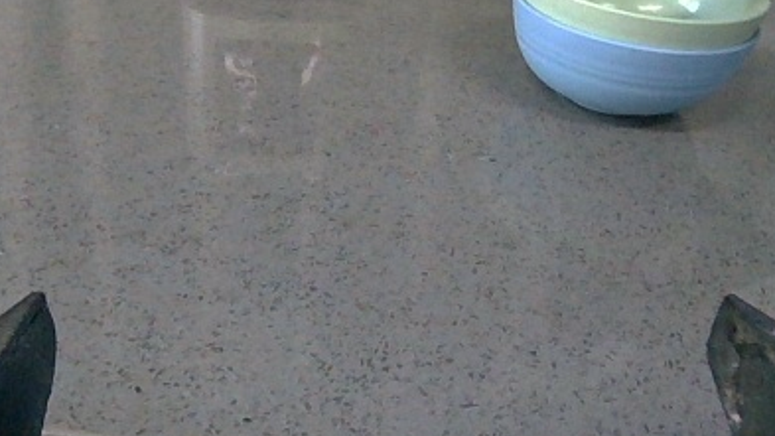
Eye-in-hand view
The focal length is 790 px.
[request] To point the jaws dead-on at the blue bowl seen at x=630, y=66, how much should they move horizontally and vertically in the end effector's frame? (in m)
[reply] right 0.160; down 0.091
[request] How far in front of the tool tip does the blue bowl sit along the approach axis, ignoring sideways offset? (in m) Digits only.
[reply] 0.295
